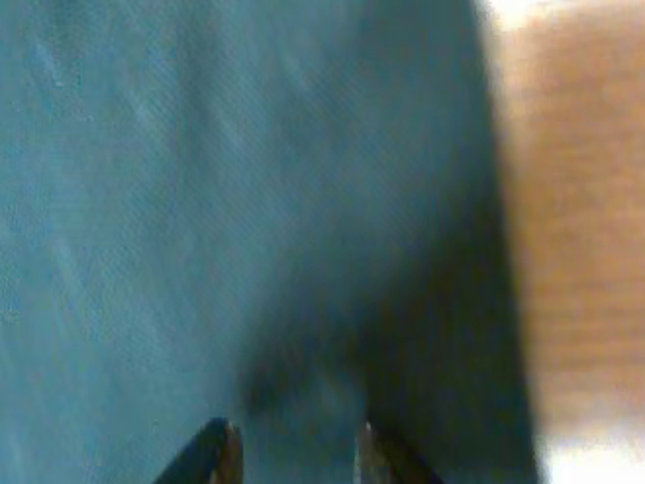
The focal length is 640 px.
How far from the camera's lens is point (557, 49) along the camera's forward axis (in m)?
0.086

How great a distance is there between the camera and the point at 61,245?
0.361ft

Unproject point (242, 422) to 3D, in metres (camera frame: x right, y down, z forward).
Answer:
(-0.014, 0.031, 0.110)

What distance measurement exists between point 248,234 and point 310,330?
1.9cm

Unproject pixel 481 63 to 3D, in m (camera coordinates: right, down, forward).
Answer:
(0.022, -0.025, 0.088)

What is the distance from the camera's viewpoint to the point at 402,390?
0.103 m

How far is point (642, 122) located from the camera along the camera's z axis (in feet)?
0.281

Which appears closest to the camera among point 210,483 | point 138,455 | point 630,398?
point 210,483

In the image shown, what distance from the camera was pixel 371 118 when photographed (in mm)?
93

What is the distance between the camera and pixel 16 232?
4.39 inches

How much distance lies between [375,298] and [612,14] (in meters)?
0.051

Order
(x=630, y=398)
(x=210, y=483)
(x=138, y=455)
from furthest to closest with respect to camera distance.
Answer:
(x=138, y=455), (x=630, y=398), (x=210, y=483)

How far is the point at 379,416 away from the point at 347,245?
1.13 inches

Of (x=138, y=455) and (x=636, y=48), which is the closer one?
(x=636, y=48)

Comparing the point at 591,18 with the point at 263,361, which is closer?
the point at 591,18

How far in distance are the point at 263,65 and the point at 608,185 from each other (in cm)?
5.2

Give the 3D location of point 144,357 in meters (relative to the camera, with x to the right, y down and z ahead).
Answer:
(-0.032, 0.020, 0.112)

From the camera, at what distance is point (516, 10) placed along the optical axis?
8.5 centimetres

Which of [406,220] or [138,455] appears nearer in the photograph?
[406,220]

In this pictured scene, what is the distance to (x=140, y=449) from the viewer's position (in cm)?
11.7

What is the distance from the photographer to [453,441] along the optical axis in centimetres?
10.3

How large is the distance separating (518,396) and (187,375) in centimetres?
5.5

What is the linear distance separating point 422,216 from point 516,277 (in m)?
0.016
